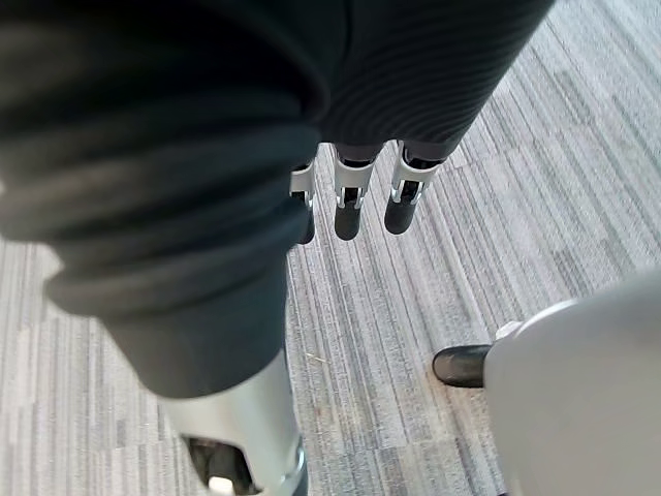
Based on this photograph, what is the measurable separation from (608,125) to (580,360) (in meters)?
0.594

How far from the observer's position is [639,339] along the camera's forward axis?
15.7 centimetres

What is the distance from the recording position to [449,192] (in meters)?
0.603

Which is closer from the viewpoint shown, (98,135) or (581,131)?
(98,135)

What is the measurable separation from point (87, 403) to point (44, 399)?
0.172 m

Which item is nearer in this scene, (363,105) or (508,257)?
(363,105)

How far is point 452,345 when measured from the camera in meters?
0.537

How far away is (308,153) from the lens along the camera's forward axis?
5.7cm

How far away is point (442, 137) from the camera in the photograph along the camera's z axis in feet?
0.309

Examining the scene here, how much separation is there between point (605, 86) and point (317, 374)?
0.755m

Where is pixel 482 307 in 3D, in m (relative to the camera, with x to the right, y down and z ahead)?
(0.275, 0.079, 0.538)

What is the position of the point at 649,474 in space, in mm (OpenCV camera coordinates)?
(145, 94, 133)

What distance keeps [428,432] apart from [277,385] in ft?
1.803

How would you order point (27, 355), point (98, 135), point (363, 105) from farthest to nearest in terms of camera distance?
point (27, 355), point (363, 105), point (98, 135)

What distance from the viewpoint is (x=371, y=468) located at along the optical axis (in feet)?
1.738

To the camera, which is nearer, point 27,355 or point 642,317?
point 642,317

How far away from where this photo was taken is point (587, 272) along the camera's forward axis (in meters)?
0.506

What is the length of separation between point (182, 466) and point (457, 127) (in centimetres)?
79.5

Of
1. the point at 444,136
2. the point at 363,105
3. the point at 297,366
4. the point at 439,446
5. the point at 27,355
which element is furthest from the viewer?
the point at 27,355

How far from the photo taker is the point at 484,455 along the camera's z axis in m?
0.485

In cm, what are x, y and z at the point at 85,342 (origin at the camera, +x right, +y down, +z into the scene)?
(-63.3, 21.5, 83.0)

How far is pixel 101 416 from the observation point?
2.465ft
